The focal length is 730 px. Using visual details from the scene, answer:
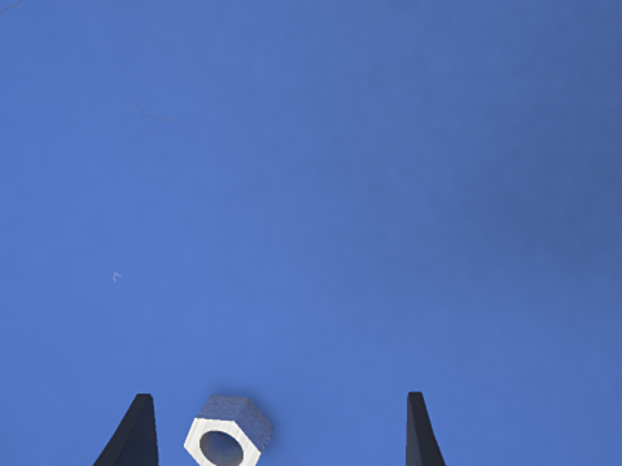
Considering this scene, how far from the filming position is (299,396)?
18.9cm

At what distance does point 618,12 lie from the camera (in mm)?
129

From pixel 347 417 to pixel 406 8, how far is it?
103 mm

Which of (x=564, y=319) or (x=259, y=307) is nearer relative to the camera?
(x=564, y=319)

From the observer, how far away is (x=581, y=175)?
143 mm

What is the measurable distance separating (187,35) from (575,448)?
129 millimetres

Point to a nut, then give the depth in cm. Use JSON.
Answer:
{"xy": [231, 421], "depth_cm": 18.6}

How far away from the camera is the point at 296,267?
0.565 ft

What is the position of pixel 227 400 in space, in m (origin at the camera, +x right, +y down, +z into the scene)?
(-0.022, 0.045, 0.194)

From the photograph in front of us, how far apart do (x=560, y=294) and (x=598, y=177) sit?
0.03 metres

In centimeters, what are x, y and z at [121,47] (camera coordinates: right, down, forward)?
(-4.2, -4.1, 16.2)

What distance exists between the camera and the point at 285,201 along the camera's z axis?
0.544ft

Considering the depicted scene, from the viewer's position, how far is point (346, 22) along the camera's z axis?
14.4 centimetres

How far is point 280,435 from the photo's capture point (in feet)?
0.65

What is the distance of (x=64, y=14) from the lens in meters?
0.16

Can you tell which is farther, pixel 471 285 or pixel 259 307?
pixel 259 307

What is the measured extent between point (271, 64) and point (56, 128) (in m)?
0.06
